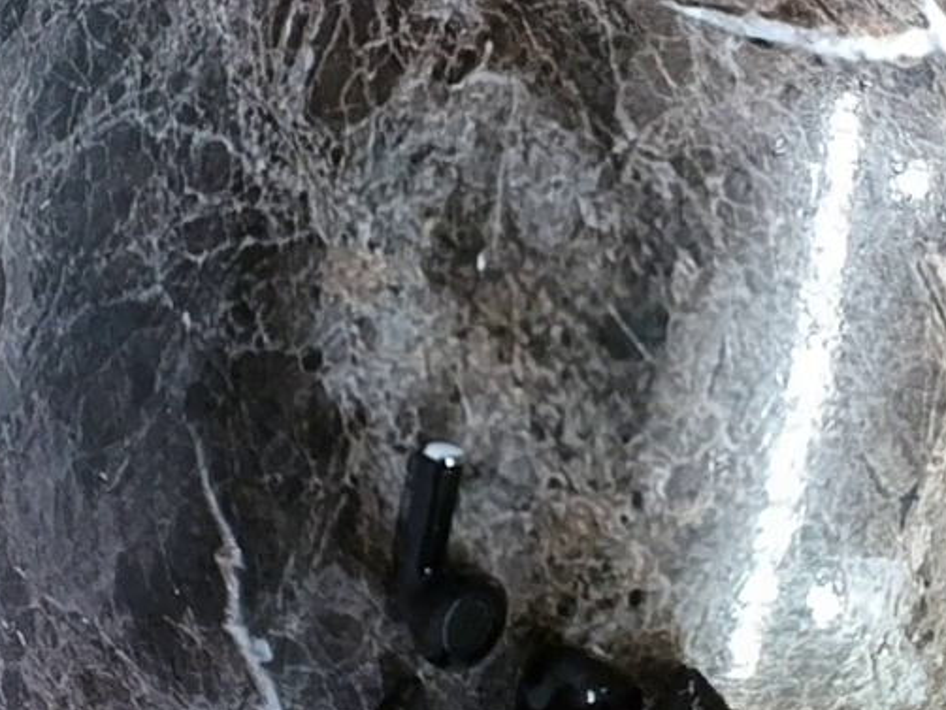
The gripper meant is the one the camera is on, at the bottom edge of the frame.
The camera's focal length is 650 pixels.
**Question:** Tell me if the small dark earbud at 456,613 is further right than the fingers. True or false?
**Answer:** False

